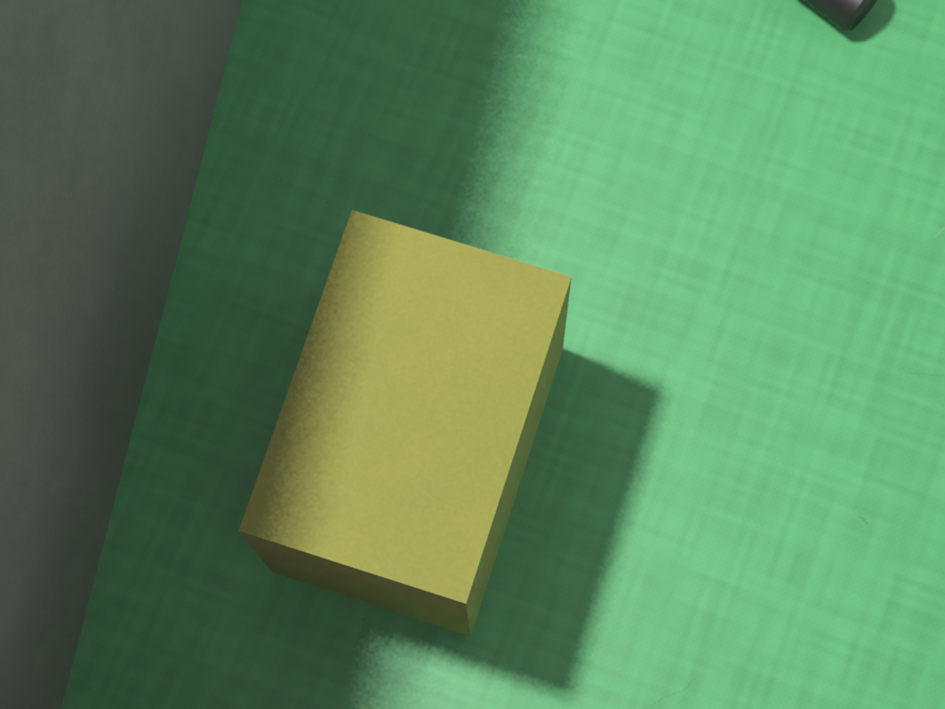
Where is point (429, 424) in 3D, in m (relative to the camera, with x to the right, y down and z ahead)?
(-0.008, 0.012, 0.360)

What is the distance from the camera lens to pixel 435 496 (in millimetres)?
357

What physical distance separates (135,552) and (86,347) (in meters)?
0.060

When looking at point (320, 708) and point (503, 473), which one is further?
point (320, 708)

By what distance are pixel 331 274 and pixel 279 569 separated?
0.065m

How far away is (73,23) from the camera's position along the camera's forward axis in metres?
0.317

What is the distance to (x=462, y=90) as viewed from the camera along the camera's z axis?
43.2 cm

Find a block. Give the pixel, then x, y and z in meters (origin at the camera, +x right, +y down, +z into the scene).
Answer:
(409, 422), at (-0.011, 0.012, 0.360)

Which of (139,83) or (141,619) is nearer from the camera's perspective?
(139,83)

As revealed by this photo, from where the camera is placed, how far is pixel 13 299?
1.032 feet

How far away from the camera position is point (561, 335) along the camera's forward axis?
39.3 cm

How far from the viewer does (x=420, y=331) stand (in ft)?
1.196

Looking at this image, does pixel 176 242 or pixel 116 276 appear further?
pixel 176 242

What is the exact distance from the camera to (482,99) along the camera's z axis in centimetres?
43.1

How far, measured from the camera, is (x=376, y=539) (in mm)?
355

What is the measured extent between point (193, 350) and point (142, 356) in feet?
0.040

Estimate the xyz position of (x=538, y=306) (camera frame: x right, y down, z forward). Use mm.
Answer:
(12, -9, 365)

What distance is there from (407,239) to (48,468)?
0.076m
